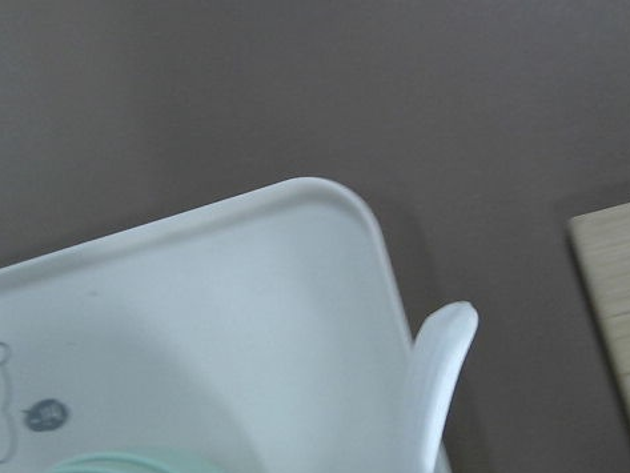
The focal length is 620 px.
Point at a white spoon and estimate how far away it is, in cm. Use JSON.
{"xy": [445, 335], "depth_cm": 19.4}
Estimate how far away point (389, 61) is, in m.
0.282
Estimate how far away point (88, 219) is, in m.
0.319
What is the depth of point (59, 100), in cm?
32.7
